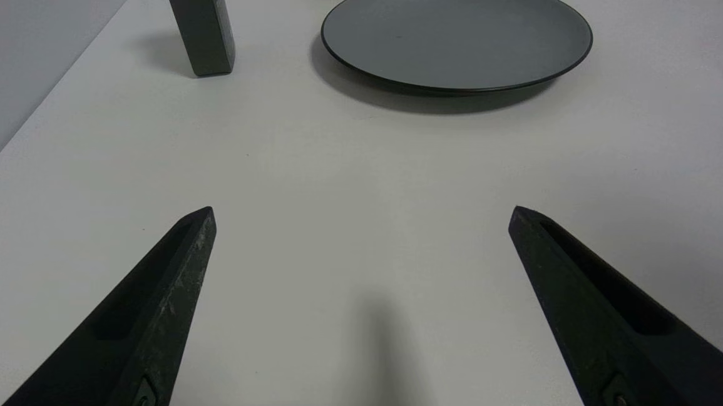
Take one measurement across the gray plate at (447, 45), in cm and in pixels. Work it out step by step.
True size ≈ 20.5 cm
Edge pixels: (325, 46), (590, 46)
Size in the image = 590 - 325 = 265 px
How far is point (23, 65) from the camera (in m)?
0.338
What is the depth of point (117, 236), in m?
0.244
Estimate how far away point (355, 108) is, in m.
0.312
